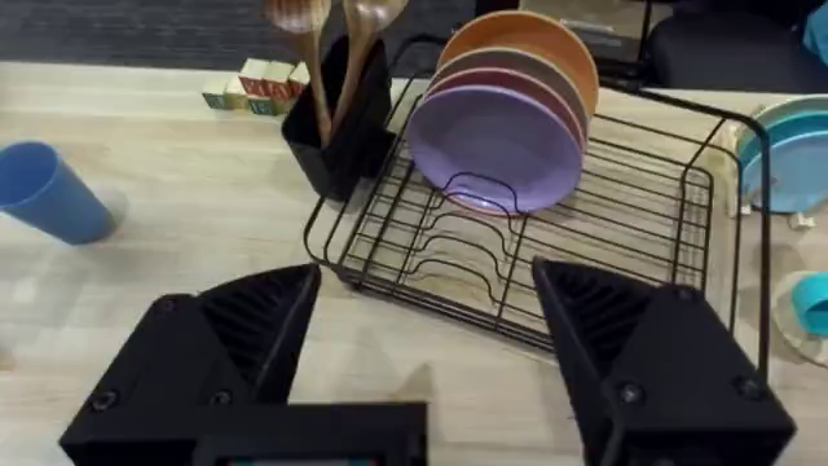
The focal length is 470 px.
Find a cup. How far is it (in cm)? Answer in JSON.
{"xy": [49, 193], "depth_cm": 45.0}
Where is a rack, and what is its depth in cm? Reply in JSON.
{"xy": [545, 246], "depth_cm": 52.8}
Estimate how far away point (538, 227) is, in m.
0.54
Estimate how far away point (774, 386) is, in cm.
46.0
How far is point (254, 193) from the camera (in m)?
0.56
